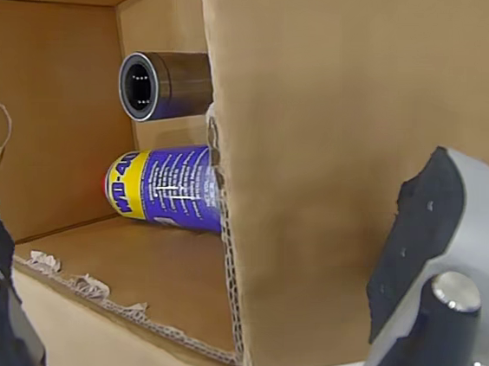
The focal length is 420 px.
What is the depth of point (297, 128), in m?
0.13
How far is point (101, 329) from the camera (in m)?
0.21
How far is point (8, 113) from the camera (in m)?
0.36
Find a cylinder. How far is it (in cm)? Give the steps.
Pixel: (158, 86)
Edge pixels: (161, 52), (169, 118)
Size in pixels = √((169 − 161)² + (118 − 52)²) = 66 px
True size ≈ 4.7 cm
Distance from the camera = focal length × true size / size in pixels = 420 × 4.7 / 66 = 29.9 cm
